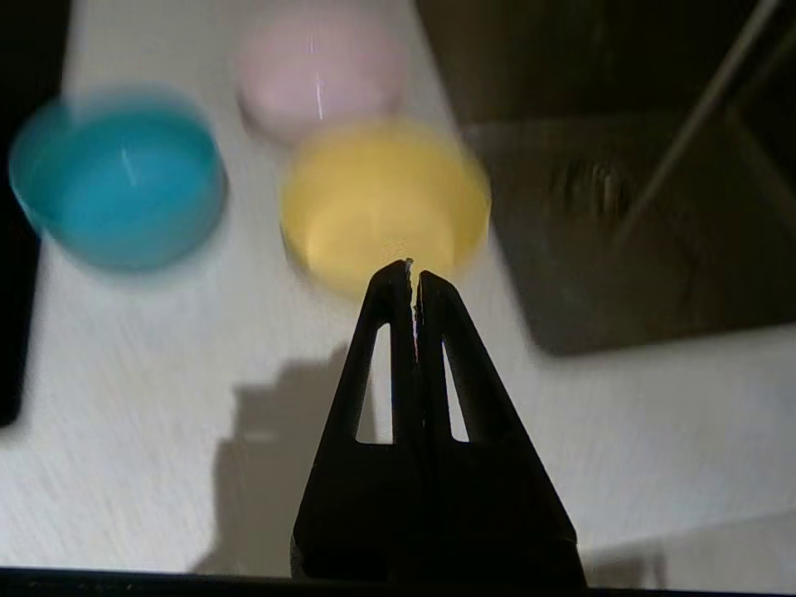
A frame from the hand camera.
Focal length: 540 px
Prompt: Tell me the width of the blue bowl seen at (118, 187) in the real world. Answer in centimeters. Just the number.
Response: 12

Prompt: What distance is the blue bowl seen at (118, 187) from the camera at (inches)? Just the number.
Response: 14

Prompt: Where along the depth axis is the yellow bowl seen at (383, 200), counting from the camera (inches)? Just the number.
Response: 15

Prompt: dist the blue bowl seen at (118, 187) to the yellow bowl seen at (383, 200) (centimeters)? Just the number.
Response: 18

